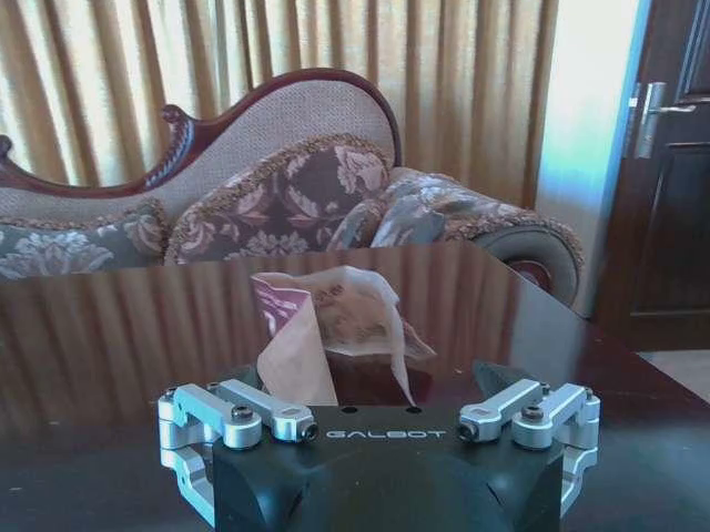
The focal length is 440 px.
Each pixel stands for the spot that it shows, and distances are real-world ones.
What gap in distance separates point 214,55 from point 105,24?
438 millimetres

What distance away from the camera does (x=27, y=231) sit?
1.295 meters

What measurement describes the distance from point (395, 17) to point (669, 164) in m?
1.332

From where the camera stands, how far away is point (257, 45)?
1.947 metres

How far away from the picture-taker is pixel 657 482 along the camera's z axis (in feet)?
0.675

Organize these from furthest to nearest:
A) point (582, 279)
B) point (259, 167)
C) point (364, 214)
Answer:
1. point (582, 279)
2. point (259, 167)
3. point (364, 214)

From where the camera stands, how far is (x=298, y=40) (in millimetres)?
1997

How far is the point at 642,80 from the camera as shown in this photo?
1.394 m

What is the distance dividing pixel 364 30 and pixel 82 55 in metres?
1.230

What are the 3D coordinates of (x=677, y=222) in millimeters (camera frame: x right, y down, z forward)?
(1165, -167, 1533)

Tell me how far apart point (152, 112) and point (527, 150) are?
6.215ft

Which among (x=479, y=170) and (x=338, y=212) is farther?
(x=479, y=170)

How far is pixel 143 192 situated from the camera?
151.9 centimetres

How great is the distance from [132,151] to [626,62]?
200.0cm

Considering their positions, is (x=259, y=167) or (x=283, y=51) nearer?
(x=259, y=167)

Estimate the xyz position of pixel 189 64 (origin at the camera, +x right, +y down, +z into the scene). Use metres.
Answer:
(-0.702, -0.890, 1.876)

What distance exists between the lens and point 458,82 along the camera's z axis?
2187 millimetres

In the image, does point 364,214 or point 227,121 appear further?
point 227,121

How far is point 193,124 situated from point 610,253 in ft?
5.221

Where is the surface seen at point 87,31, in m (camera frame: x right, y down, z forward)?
(-1.086, -0.981, 1.773)

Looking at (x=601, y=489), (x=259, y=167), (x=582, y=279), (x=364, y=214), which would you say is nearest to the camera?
(x=601, y=489)

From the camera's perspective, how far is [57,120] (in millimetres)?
1864

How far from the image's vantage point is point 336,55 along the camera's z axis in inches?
80.54
